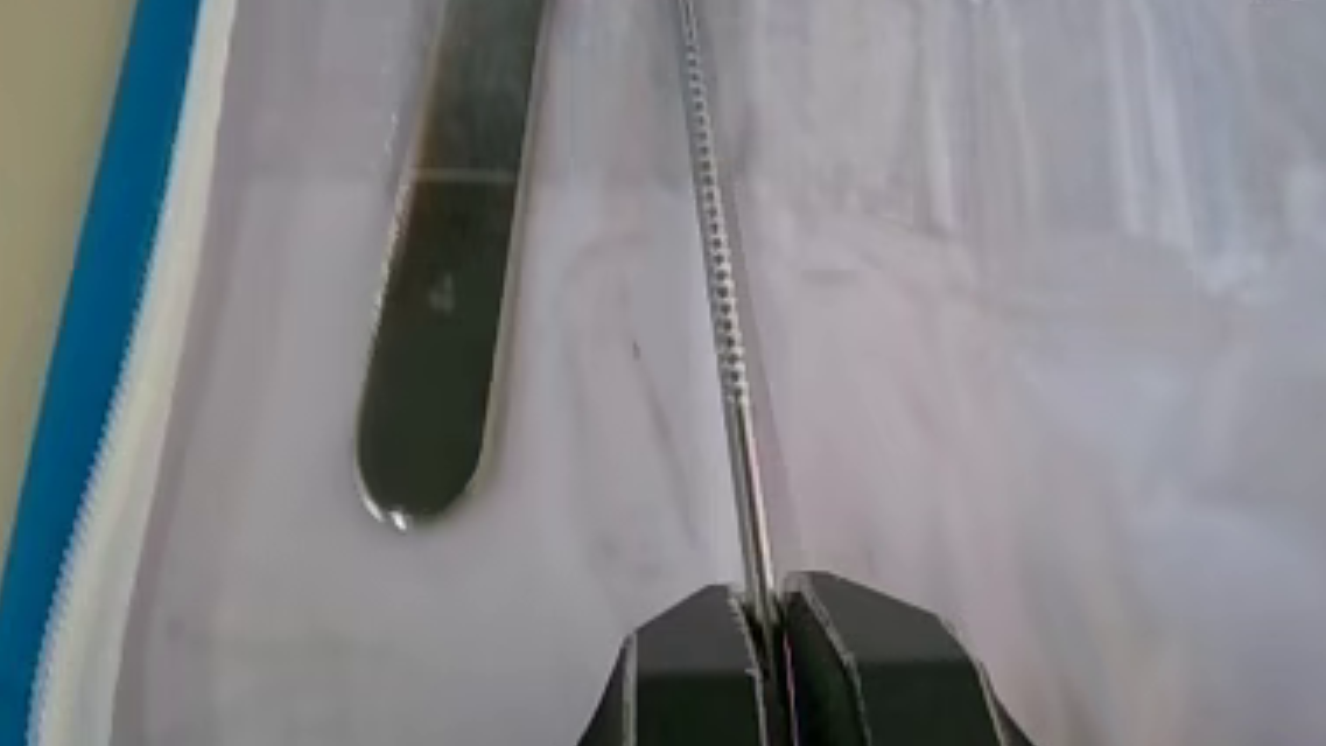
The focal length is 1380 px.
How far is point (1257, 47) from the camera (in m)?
0.147
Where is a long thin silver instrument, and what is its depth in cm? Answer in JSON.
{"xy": [435, 355], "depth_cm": 13.1}
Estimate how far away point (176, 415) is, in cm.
12.6
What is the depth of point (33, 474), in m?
0.128
